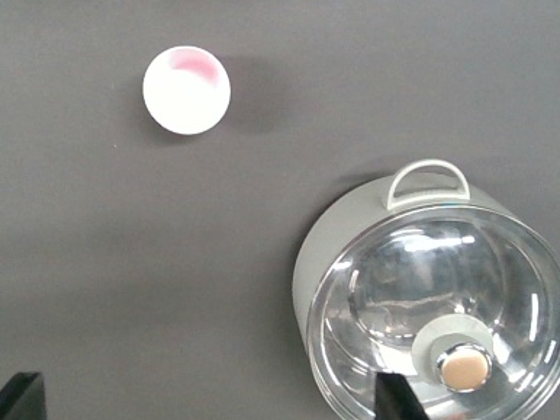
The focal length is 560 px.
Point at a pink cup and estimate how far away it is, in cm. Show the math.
Location: (186, 89)
Endpoints: (142, 90), (229, 90)
Span in the image = 229 − 142 = 87 px
Actual span ≈ 8.1 cm
Depth = focal length × actual span / span in the image = 560 × 8.1 / 87 = 52.1 cm
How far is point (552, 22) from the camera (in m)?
0.555
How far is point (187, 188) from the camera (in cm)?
59.8
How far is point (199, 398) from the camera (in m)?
0.654
